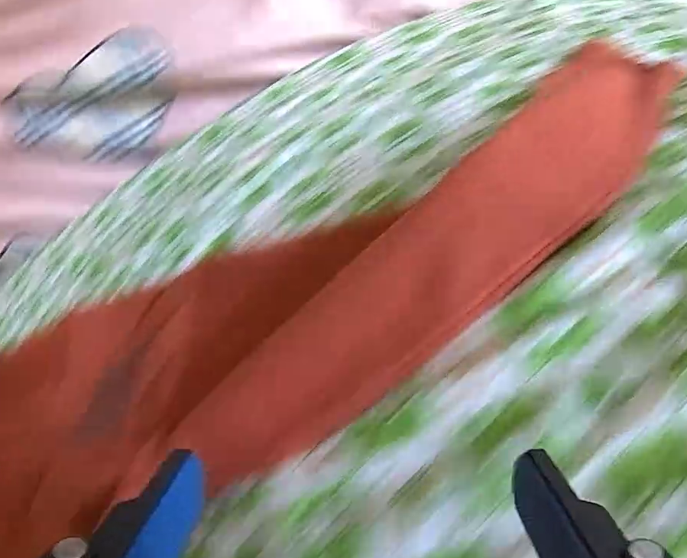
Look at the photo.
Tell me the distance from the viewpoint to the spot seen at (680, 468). 113 millimeters.
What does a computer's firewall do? A firewall monitors network traffic and blocks connections that its rules don't allow.
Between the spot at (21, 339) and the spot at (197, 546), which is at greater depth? The spot at (21, 339).
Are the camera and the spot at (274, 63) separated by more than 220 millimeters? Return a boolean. True
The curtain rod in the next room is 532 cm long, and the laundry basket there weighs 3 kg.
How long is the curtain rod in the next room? The curtain rod is 532 cm long.
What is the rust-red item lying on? It is lying on fabric with a green and white pattern.
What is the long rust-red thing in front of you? A piece of clothing or cloth
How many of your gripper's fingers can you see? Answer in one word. Two
